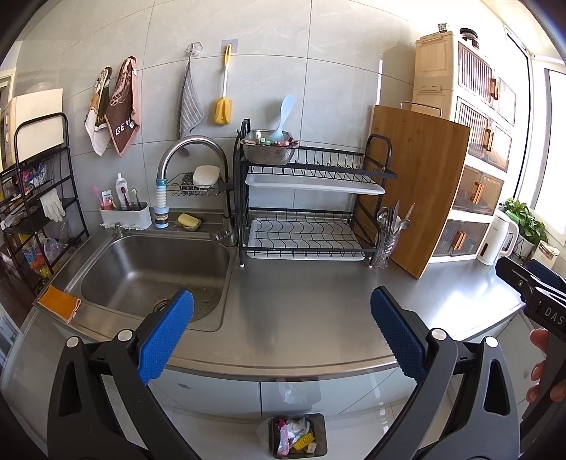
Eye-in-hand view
Relative to the camera, the spot at pixel (99,220) sits at a depth of 73.8 centimeters.
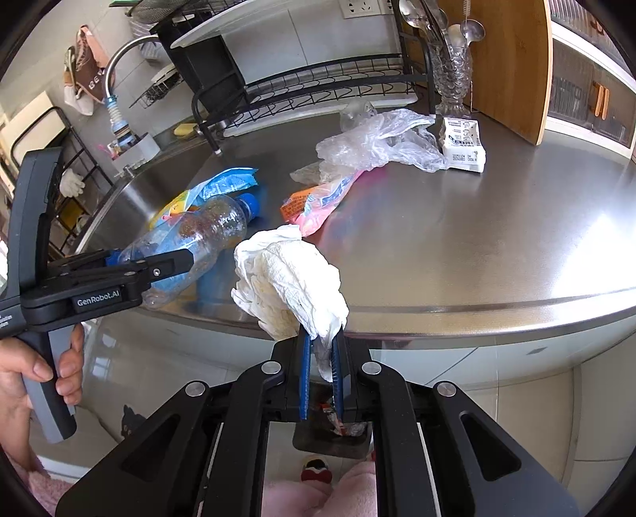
Relative to the camera, the spot at pixel (432,259) sits at a depth of 18.2 centimeters.
